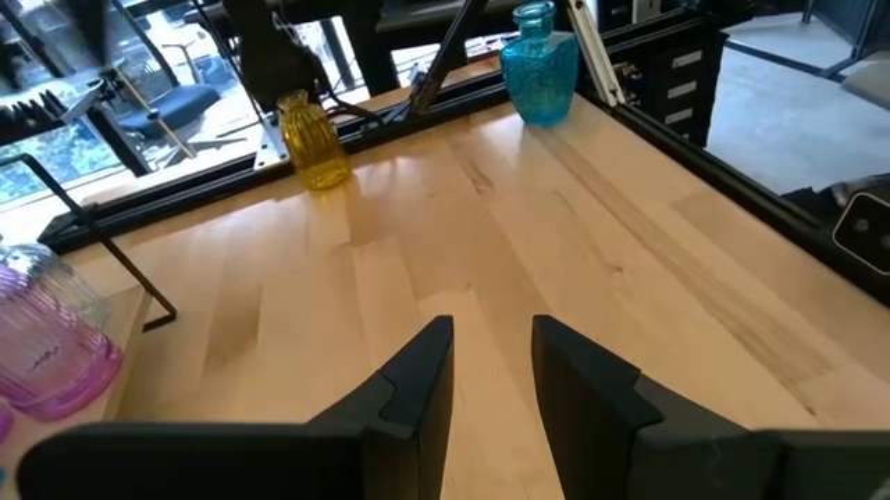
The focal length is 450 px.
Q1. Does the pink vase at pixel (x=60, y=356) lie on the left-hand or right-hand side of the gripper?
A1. Confirmed: left.

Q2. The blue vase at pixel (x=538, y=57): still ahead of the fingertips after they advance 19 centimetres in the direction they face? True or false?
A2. True.

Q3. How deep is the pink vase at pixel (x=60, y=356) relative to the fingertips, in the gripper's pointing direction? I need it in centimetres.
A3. It's 15.5 centimetres.

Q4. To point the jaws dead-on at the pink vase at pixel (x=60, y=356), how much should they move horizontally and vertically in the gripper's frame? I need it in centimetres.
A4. Go 26.6 centimetres to the left and 10.7 centimetres down.

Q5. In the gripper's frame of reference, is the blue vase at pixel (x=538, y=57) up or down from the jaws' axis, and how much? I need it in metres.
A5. Move the gripper 0.090 metres up.

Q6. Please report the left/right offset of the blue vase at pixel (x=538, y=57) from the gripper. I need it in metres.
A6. It's 0.085 metres to the right.

